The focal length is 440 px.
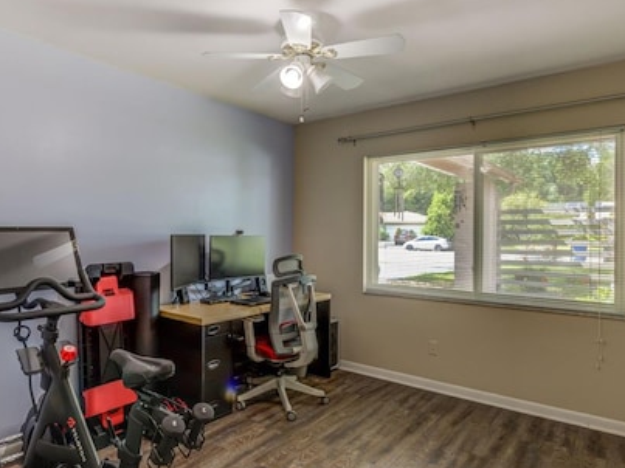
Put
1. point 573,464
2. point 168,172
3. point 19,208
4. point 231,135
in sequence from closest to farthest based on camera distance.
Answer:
point 19,208 < point 573,464 < point 168,172 < point 231,135

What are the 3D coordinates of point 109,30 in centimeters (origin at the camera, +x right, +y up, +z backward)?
(-121, 121, -249)

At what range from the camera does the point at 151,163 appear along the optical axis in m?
3.29

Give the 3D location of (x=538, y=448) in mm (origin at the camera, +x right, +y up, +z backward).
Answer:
(1418, -1384, -3078)

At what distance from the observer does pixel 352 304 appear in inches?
178

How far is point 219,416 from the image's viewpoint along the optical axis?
314cm

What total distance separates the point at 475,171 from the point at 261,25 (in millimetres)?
2270

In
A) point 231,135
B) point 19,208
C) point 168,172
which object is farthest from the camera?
point 231,135

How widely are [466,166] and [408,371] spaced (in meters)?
1.87

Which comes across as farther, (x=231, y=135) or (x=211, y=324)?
(x=231, y=135)

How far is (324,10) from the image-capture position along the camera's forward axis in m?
2.42

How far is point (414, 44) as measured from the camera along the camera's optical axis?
9.73 ft

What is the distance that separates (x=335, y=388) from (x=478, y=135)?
245 cm

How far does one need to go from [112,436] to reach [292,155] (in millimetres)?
3300

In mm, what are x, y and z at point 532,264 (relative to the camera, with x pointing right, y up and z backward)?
(1662, -241, -3744)

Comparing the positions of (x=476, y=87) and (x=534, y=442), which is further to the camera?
(x=476, y=87)

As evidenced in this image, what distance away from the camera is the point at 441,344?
159 inches

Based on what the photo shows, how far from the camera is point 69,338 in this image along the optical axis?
268cm

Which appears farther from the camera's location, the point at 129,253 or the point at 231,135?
the point at 231,135

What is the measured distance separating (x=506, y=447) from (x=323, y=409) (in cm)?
123

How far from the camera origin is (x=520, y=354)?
3717 millimetres

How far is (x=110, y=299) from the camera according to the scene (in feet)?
8.57

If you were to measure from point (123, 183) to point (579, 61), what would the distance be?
330 centimetres
